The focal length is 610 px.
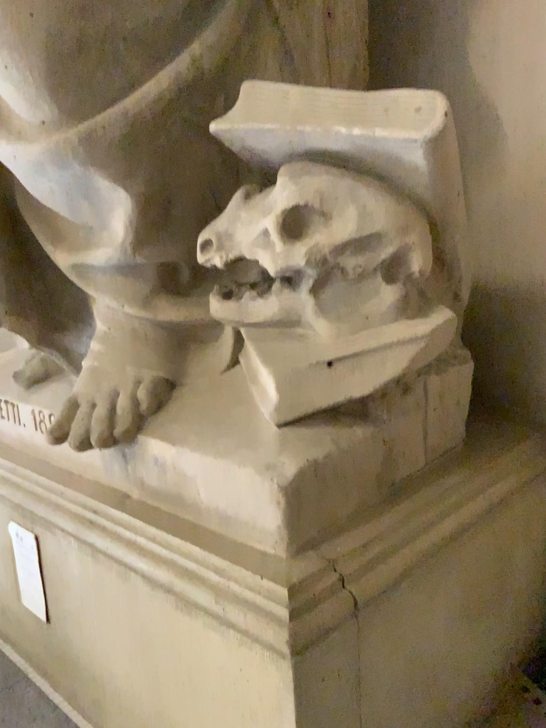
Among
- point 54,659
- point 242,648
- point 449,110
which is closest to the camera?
point 242,648

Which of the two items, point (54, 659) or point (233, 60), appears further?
point (54, 659)

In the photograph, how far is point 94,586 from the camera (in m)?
1.16

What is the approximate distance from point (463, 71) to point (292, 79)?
0.48 meters

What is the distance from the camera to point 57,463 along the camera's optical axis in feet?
4.43

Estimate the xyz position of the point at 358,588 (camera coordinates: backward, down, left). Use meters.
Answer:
(-0.89, 0.33, -0.12)

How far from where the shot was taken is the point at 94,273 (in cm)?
123

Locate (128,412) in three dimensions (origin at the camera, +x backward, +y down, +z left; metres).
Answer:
(-1.13, 0.09, 0.27)

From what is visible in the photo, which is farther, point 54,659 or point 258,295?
point 54,659

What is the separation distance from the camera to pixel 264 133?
3.23 feet

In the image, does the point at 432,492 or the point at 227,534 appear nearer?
the point at 227,534

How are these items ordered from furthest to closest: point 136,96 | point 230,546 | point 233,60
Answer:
1. point 233,60
2. point 136,96
3. point 230,546

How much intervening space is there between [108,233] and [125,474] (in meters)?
0.47

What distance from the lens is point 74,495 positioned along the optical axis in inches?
47.8

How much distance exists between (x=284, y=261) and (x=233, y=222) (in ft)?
0.48

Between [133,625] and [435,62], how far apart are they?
59.3 inches

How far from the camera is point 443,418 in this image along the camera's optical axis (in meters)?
1.23

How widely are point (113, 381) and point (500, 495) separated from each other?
80 cm

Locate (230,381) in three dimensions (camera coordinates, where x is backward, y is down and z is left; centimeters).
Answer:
(-116, 4, 8)

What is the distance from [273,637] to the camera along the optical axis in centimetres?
80

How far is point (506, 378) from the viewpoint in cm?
154

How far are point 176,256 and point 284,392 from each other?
0.42 meters

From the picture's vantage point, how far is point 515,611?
1337 millimetres
